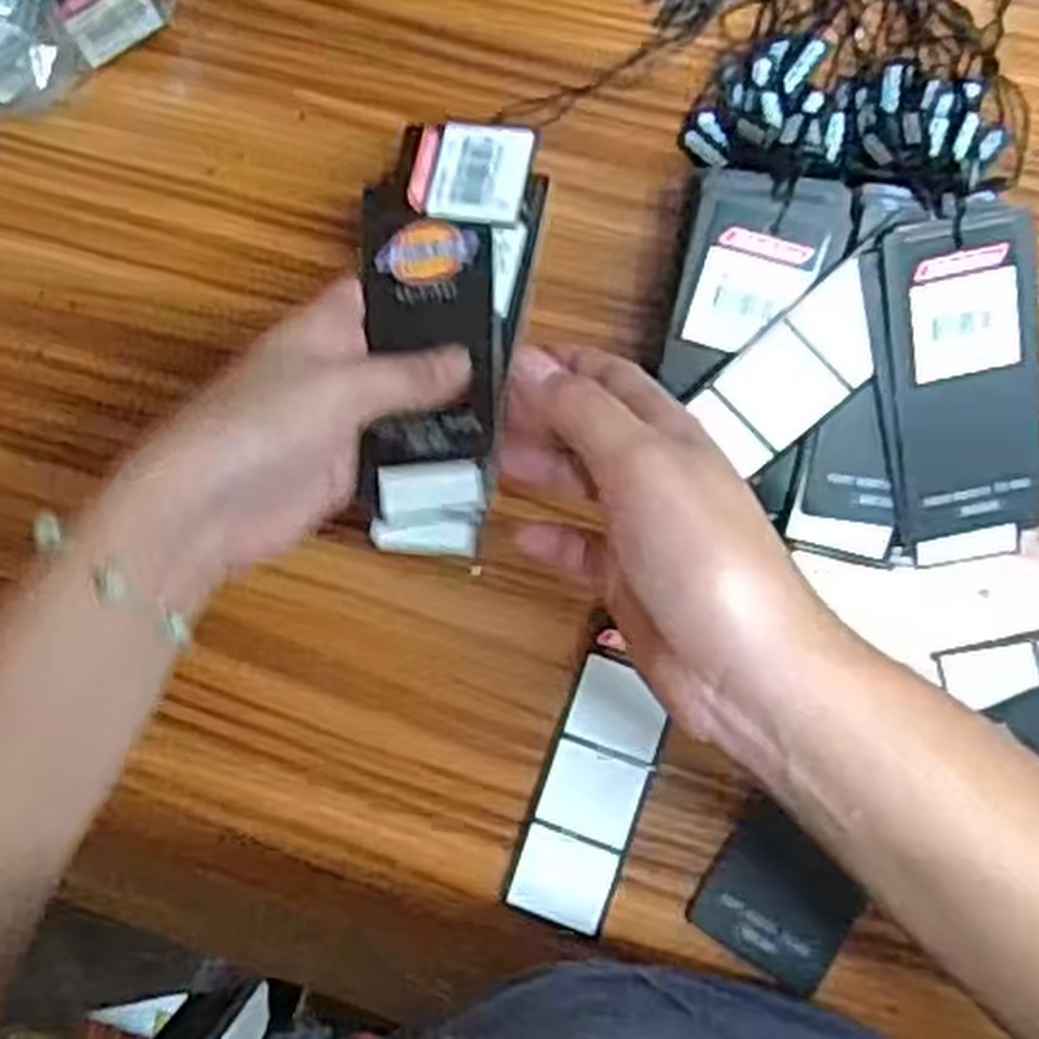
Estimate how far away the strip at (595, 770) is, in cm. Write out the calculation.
Endpoints: (631, 666), (545, 923)
Real size ≈ 10.1 cm
Apparent size = √((631 − 545)² + (923 − 666)²) = 271 px
Focal length ≈ 1180 px
Distance = focal length × real size ÷ apparent size = 1180 × 10.1 ÷ 271 = 44.0 cm
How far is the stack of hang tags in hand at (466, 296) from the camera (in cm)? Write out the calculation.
Endpoints: (464, 121), (425, 557)
Real size ≈ 14.9 cm
Apparent size = √((464 − 425)² + (557 − 121)²) = 438 px
Distance = focal length × real size ÷ apparent size = 1180 × 14.9 ÷ 438 = 40.1 cm
